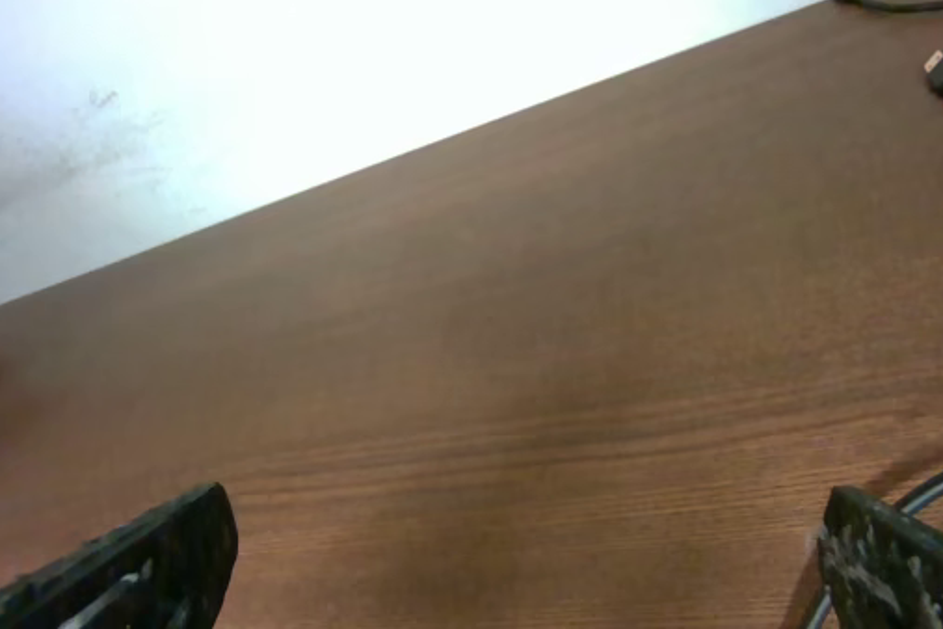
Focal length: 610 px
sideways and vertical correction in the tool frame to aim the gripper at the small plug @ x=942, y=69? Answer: right: 24.8 cm; up: 4.3 cm
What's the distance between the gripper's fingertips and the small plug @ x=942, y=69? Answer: 40.4 cm
